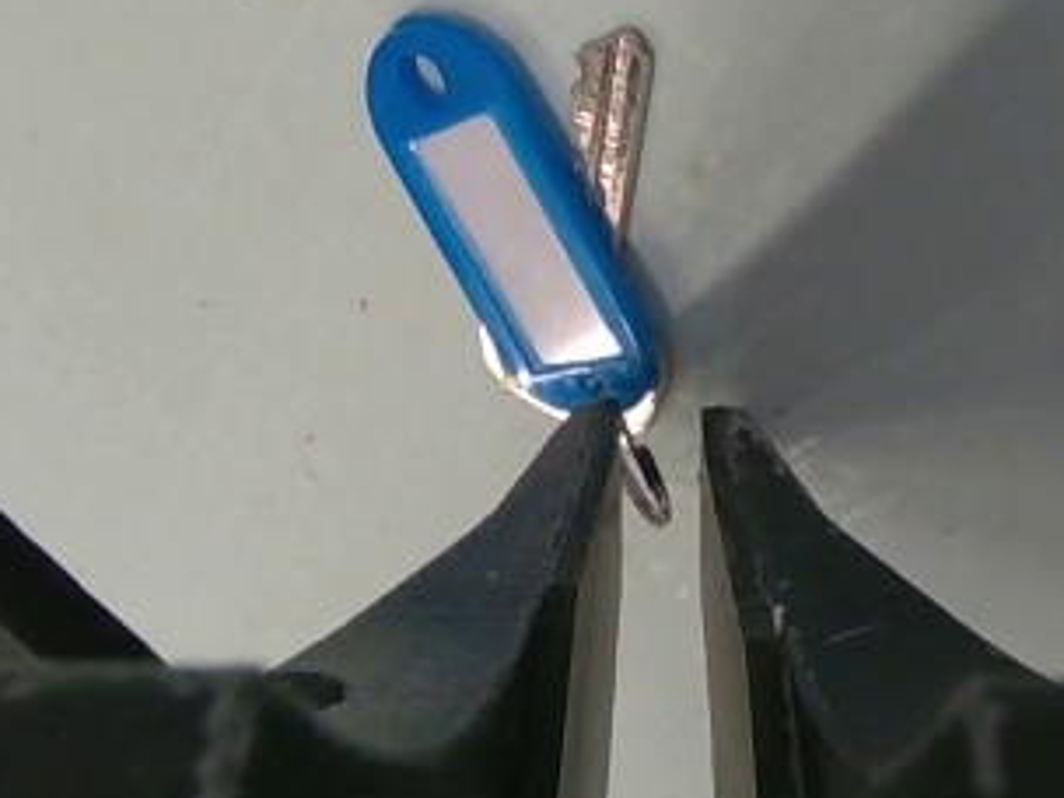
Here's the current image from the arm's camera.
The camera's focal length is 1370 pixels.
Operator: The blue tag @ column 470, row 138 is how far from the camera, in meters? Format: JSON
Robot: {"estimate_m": 0.148}
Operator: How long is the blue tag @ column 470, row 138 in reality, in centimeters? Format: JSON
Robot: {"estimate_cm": 4.9}
